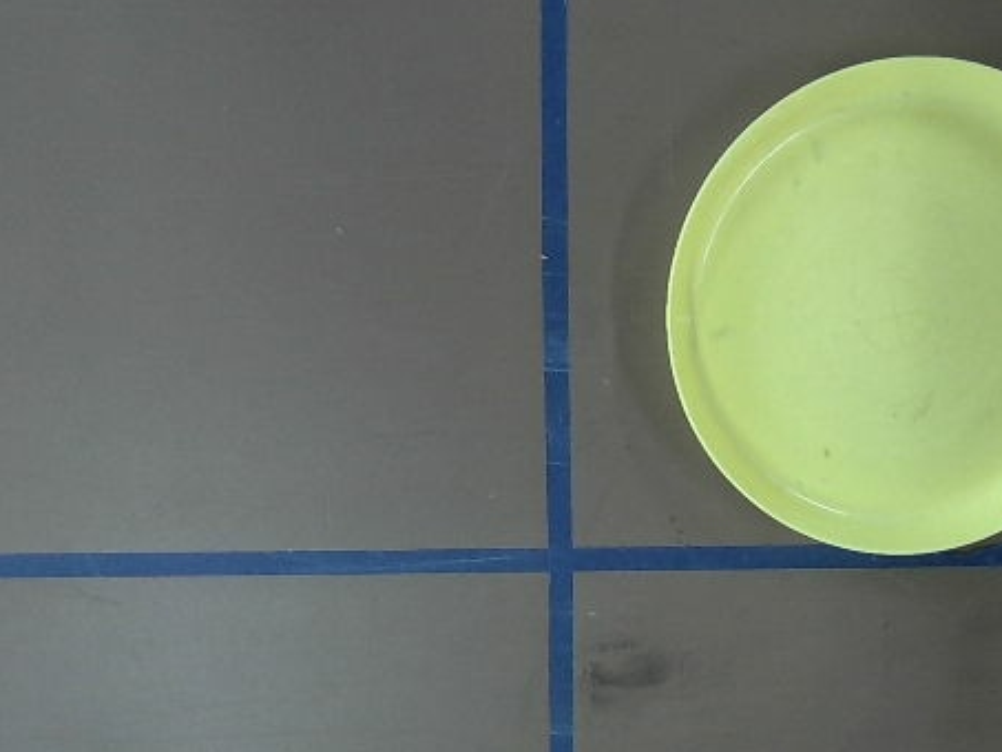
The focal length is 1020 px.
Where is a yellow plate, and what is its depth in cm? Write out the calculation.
Position in the image: (912, 275)
Opposite edges: (909, 58), (909, 551)
Size in pixels = 551 − 58 = 493 px
True size ≈ 18.6 cm
Distance = focal length × true size ÷ size in pixels = 1020 × 18.6 ÷ 493 = 38.5 cm
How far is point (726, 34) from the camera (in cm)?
38.7
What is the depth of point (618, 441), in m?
0.411
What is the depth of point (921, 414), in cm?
40.9
